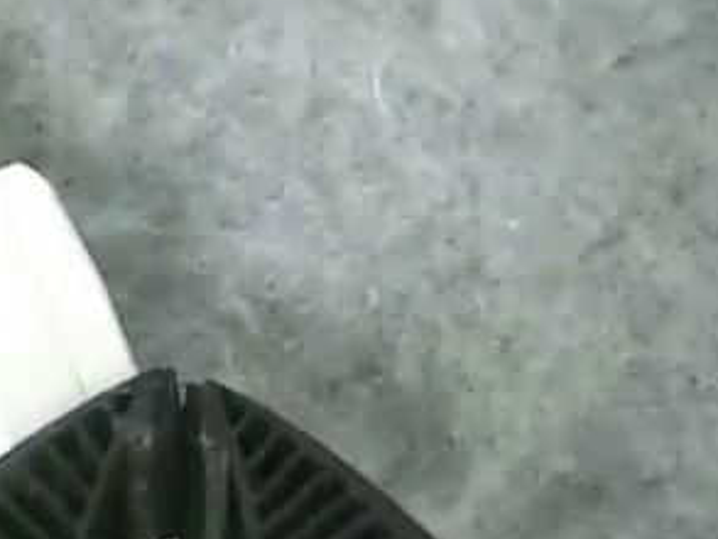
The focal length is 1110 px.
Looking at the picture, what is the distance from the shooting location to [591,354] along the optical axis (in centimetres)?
15.7

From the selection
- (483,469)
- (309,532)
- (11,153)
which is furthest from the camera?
(483,469)

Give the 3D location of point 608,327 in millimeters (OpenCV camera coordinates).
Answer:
(33, 8, 157)

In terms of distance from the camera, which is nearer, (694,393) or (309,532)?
(309,532)

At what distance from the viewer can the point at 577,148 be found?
0.500ft

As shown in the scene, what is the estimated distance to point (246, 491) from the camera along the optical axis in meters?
0.109

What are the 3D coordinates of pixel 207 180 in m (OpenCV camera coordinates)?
(-0.019, -0.011, 0.139)

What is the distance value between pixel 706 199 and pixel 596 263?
1.8cm

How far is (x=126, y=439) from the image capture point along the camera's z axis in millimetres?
111

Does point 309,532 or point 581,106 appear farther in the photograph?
point 581,106

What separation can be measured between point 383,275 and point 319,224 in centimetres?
1.1

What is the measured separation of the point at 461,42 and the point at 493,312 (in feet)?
0.118

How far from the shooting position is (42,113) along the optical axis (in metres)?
0.132

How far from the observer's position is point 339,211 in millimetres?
145

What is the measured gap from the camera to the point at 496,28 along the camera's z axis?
0.147 m

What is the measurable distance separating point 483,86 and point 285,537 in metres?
0.069

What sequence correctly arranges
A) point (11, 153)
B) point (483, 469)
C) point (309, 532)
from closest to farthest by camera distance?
point (309, 532)
point (11, 153)
point (483, 469)

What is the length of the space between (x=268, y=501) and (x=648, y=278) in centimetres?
7.2

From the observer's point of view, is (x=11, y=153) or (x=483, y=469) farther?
(x=483, y=469)

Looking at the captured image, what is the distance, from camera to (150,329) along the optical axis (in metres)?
0.140

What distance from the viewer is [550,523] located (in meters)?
0.159

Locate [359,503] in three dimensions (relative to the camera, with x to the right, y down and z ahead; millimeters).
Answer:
(0, 22, 107)
